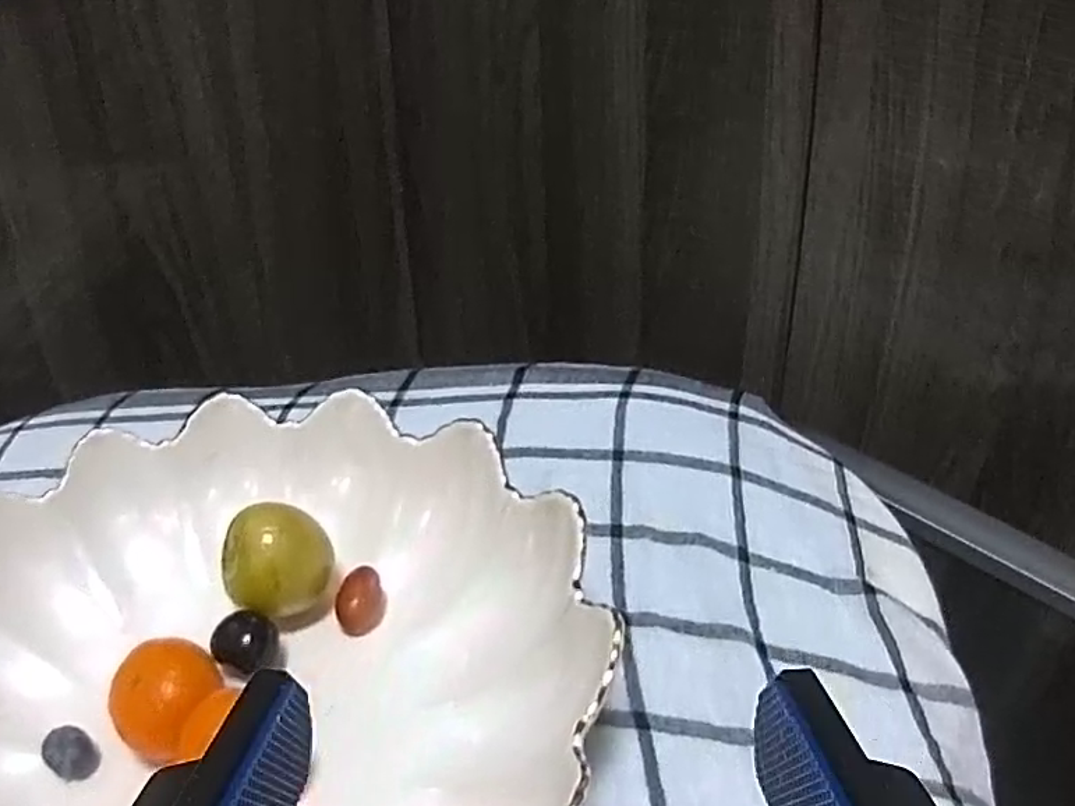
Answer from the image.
### will need to grip the green fruit located at (276, 562), how wide is it
4.7cm

### I'm wondering how far the green fruit located at (276, 562) is from the blueberry located at (67, 752).
11.4cm

